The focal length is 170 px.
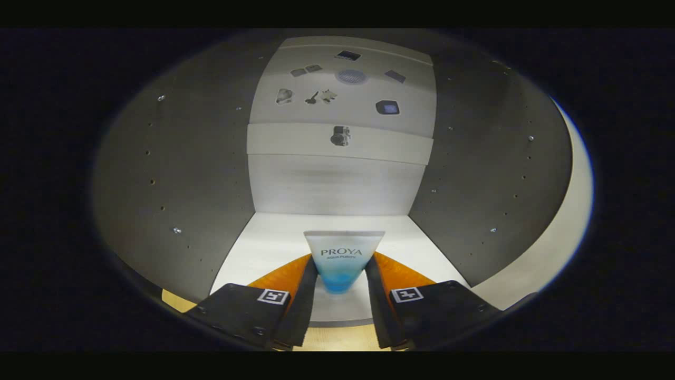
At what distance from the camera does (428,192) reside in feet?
1.16

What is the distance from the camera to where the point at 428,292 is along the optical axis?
7.1 centimetres

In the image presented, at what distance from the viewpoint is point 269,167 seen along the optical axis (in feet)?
1.12

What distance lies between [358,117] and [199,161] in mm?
297

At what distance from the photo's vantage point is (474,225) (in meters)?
0.21

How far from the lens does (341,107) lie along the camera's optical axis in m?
0.30

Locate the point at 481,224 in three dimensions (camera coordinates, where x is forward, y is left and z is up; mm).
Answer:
(195, -213, -48)

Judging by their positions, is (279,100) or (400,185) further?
(400,185)

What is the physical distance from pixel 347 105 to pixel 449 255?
1.268 feet

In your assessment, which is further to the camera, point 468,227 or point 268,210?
point 268,210

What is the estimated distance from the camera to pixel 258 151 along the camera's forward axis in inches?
12.54

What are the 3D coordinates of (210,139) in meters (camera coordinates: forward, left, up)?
(0.174, 0.179, 0.091)

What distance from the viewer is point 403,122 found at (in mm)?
322

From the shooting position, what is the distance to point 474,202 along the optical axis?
0.21m

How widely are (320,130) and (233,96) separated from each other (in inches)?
7.51

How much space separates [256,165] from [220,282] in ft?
0.88

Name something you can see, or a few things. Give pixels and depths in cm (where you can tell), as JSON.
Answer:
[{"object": "white tube", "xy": [343, 258]}, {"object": "small round fitting", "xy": [339, 138], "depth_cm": 33.4}, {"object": "pale back panel", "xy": [337, 184], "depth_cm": 38.1}, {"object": "round vent", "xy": [351, 76]}]

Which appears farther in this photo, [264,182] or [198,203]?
[264,182]
